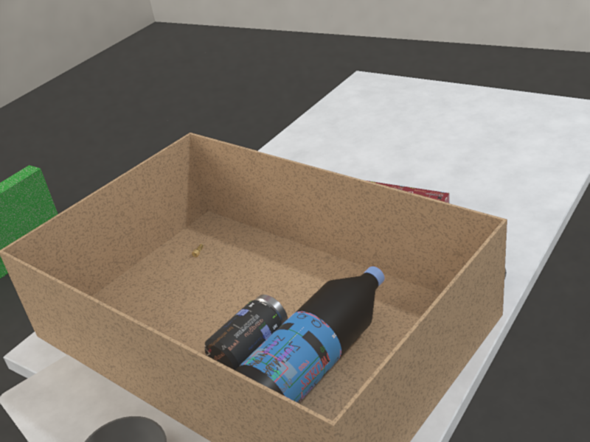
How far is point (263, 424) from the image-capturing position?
79.4 cm

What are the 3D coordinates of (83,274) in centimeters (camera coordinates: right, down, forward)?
(-34.7, 8.8, 116.9)

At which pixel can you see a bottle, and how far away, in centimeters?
(315,336), 93.1 centimeters

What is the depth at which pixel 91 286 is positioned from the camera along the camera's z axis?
1.188 m

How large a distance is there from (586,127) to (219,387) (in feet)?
3.305

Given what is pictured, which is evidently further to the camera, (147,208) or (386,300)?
(147,208)

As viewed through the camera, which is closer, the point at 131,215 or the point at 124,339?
the point at 124,339

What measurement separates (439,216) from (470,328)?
165 millimetres

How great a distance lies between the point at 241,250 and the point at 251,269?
59mm

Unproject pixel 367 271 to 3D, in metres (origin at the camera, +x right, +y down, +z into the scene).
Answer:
(0.108, 0.075, 1.063)

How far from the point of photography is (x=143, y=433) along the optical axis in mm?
920

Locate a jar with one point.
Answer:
[245, 331]

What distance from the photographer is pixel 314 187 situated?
114.3cm

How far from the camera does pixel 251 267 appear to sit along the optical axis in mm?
1204

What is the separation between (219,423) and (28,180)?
1.773 metres

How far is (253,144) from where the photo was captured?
296.1cm

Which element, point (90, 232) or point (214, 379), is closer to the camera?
point (214, 379)

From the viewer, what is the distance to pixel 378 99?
5.542 feet

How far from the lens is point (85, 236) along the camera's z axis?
1150 mm
